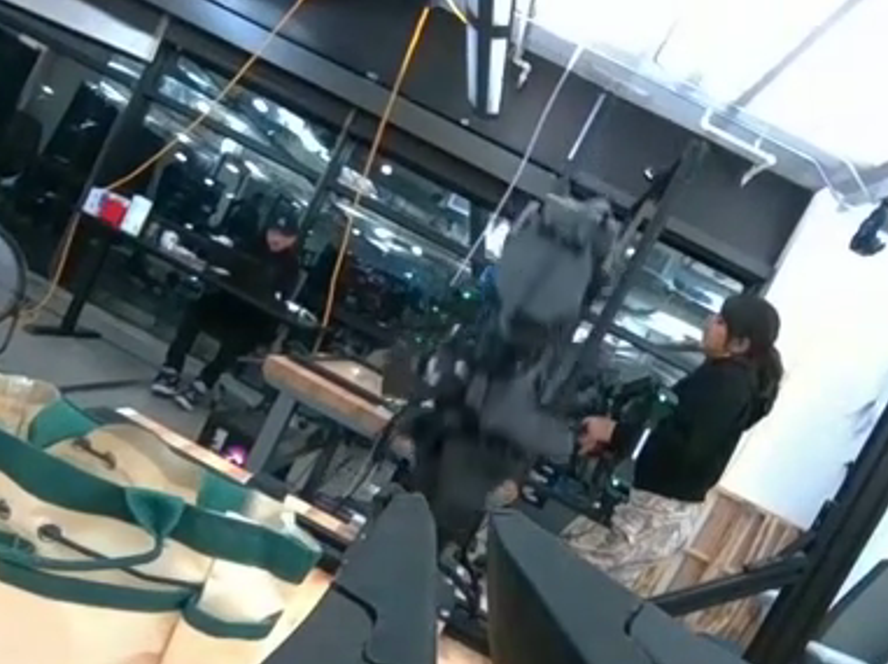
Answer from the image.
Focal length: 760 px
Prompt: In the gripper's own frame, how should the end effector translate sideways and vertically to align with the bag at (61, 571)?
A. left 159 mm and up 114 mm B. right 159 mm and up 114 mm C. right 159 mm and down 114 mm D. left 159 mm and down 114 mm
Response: D

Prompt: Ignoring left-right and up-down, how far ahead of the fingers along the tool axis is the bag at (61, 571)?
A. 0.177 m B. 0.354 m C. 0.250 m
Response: A

